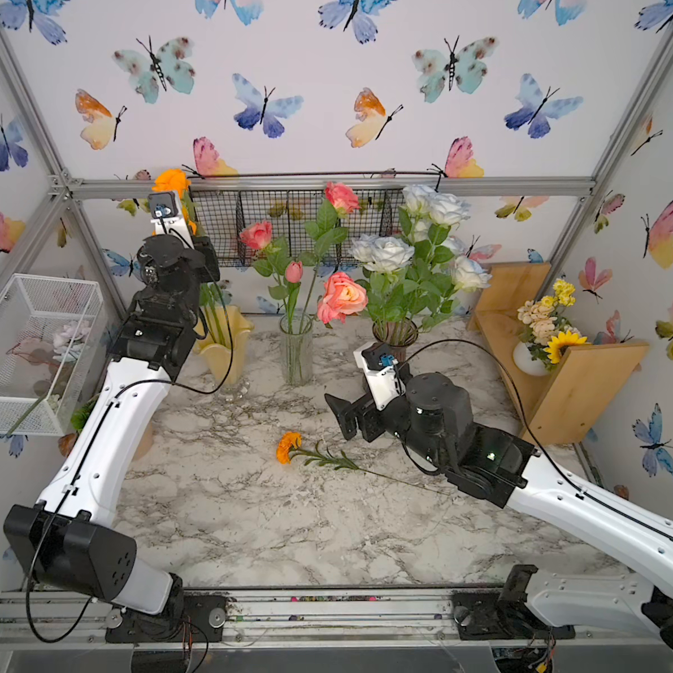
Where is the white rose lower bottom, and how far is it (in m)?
(382, 253), 0.762 m
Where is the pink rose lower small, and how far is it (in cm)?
(294, 270), 87.2 cm
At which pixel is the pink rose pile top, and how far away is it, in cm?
(343, 297), 66.6 cm
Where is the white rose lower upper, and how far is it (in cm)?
(374, 252), 76.2 cm
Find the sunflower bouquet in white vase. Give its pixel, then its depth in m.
(545, 339), 0.894 m
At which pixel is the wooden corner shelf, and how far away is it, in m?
(562, 399), 0.856 m
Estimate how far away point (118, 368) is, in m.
0.496
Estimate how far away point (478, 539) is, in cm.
84.6
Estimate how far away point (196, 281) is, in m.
0.606
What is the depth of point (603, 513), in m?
0.447
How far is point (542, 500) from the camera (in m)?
0.468
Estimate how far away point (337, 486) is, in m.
0.911
